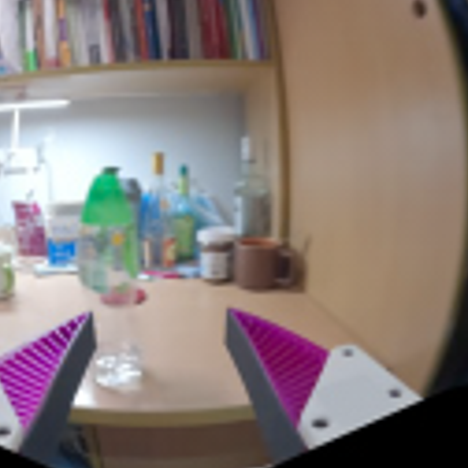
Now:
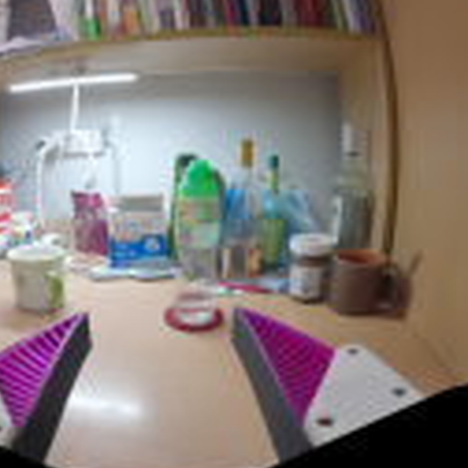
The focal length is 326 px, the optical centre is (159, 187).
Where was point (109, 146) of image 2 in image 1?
[44, 162]
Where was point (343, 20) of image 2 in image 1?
[243, 50]
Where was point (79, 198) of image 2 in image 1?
[20, 208]
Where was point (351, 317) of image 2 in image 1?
[256, 292]
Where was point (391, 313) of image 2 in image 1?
[292, 288]
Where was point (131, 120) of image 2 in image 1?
[63, 139]
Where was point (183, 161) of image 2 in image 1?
[109, 173]
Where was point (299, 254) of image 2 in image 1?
[206, 243]
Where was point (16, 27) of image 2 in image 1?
out of view
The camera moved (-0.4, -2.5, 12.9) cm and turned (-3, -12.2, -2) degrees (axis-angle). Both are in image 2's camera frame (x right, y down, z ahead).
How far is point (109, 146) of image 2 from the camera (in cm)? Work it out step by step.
In image 1: (44, 162)
Lens distortion: too large to triangulate
Depth by eye ≈ 94.8 cm
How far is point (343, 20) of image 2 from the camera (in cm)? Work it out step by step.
In image 1: (243, 50)
Lens distortion: too large to triangulate
Depth by eye ≈ 46.5 cm
